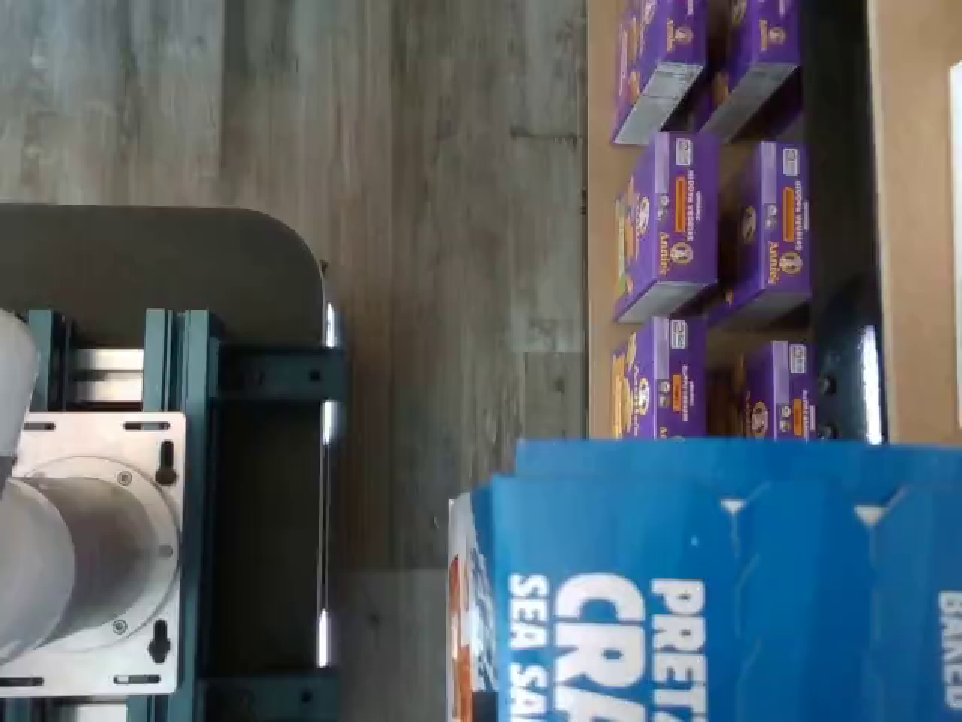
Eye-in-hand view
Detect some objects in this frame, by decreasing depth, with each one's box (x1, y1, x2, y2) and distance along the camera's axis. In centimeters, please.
purple Annie's box: [612, 0, 708, 146], 84.0 cm
purple Annie's box: [705, 0, 801, 141], 82.6 cm
purple Annie's box: [708, 141, 810, 329], 80.8 cm
purple Annie's box: [615, 132, 718, 322], 80.8 cm
purple Annie's box: [744, 341, 815, 441], 79.6 cm
purple Annie's box: [612, 317, 706, 439], 79.2 cm

